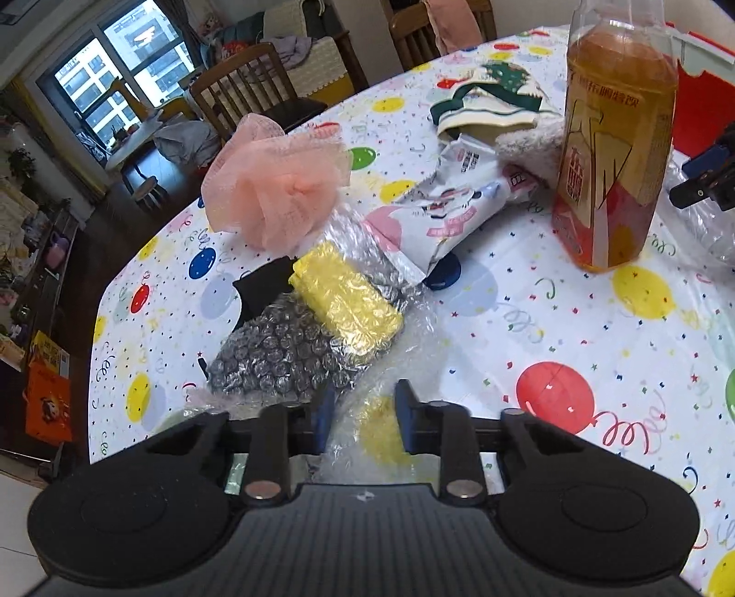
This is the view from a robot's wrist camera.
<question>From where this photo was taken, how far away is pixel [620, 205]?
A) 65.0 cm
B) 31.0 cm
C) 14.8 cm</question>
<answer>C)</answer>
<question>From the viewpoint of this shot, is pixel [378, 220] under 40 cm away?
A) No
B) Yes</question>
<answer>B)</answer>
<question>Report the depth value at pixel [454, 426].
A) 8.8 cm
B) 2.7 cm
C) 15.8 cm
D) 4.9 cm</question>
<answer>A)</answer>
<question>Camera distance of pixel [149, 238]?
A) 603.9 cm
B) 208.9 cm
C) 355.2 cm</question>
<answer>B)</answer>
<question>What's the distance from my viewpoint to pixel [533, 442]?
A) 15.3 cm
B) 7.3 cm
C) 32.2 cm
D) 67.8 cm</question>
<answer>B)</answer>
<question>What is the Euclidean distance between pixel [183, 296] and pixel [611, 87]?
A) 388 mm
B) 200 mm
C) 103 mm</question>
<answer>A)</answer>
